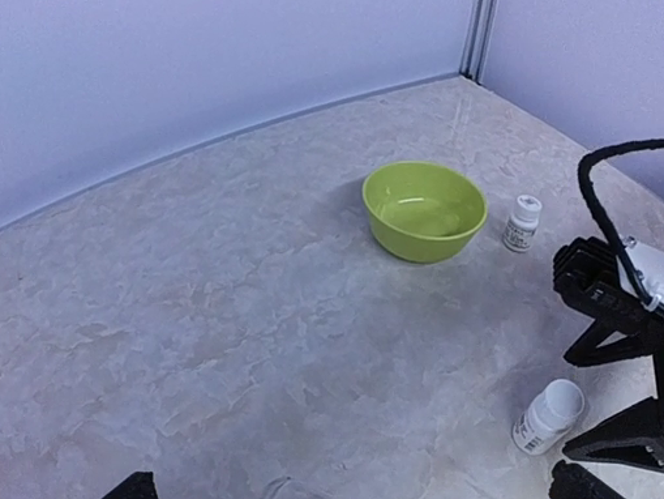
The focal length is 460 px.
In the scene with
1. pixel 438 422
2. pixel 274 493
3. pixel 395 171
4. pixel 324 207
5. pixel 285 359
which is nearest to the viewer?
pixel 274 493

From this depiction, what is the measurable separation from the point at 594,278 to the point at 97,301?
0.376 metres

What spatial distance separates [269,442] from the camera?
0.946ft

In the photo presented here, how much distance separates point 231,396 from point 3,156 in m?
0.379

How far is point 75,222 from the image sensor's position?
44.2 centimetres

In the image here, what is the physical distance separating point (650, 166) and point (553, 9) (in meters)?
0.292

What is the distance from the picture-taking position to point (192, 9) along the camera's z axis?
461mm

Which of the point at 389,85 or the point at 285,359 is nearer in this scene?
the point at 285,359

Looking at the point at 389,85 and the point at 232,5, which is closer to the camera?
the point at 232,5

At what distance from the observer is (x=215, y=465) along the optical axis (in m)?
0.274

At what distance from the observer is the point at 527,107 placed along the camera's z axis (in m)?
0.747

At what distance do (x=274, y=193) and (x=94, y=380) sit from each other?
0.850ft

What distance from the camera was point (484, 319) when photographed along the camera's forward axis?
0.368m

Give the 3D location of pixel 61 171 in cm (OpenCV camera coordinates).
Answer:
(-32.2, -9.5, 48.1)

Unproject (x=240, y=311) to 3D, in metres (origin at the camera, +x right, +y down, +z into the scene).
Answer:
(-0.074, 0.050, 0.368)

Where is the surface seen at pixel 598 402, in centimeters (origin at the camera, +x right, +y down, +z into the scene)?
(21.0, 12.0, 30.8)

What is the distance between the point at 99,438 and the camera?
0.919ft

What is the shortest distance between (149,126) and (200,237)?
193mm

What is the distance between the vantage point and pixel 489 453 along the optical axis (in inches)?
11.13

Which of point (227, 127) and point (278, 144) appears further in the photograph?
point (227, 127)

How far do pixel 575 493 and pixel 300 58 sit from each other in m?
0.609

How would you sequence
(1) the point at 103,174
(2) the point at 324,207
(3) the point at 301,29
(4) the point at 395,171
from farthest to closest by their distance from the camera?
(3) the point at 301,29
(1) the point at 103,174
(2) the point at 324,207
(4) the point at 395,171

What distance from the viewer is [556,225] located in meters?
0.463
